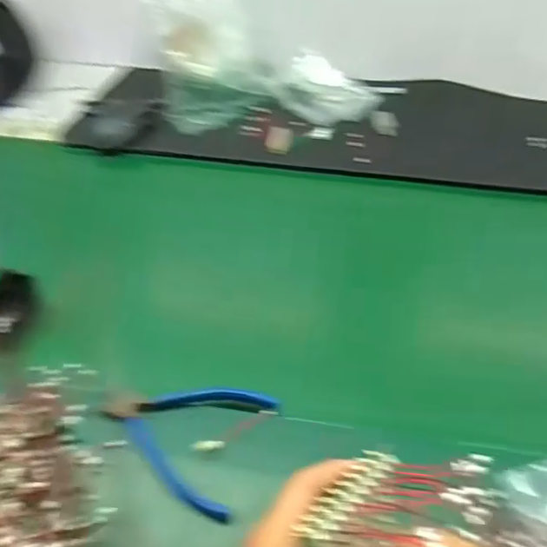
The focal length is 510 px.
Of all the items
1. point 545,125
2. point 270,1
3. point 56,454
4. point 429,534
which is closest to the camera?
point 429,534

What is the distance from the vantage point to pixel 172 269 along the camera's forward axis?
39.49 inches

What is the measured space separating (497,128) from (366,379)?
52.3cm

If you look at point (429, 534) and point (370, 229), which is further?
point (370, 229)

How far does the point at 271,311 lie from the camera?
1.042 meters

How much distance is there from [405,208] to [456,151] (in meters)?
0.142

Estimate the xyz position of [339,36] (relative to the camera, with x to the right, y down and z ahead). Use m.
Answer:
(0.129, -0.464, 1.008)

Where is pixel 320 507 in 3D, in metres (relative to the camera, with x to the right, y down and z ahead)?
(0.026, 0.128, 0.282)

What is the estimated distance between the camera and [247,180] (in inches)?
40.85

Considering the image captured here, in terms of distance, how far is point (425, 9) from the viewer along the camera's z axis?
97.6cm

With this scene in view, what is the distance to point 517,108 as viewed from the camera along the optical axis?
0.914 m

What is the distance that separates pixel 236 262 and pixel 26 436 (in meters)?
0.675

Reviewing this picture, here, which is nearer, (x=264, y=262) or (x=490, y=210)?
(x=490, y=210)

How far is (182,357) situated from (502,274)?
60.3cm

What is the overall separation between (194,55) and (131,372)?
56.2 cm

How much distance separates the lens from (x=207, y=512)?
365 millimetres

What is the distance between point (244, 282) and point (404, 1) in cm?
62.4

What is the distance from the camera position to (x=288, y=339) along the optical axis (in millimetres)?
1033

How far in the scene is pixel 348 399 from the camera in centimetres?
98.4

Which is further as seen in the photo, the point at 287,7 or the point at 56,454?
the point at 287,7

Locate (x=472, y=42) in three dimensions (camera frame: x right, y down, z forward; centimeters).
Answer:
(37.2, -43.2, 95.9)

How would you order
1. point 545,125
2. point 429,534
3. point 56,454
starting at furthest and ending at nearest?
point 545,125, point 56,454, point 429,534

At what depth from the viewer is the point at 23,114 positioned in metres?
0.840
